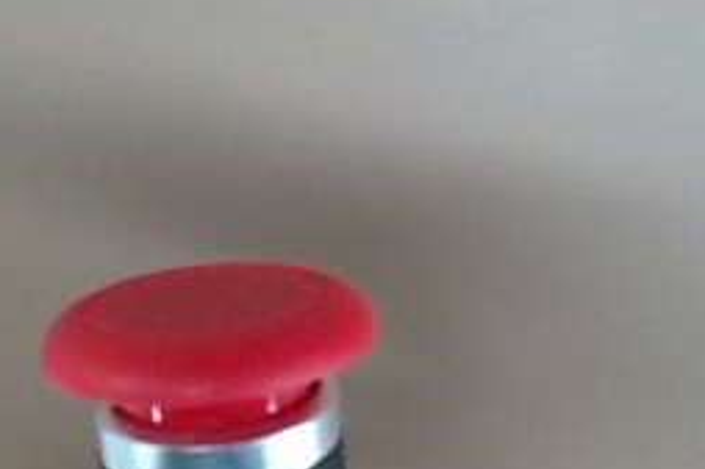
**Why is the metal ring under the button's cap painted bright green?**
The ring isn't green; it's a shiny silver color.

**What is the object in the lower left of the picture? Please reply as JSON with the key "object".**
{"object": "red mushroom-shaped push button"}

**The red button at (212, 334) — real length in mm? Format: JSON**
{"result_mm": 40}

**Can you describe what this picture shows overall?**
A red, mushroom-shaped push button sits on a shiny silver collar, with something dark just below it. The background is a plain, blurry grayish-brown surface with a soft darker band across it.

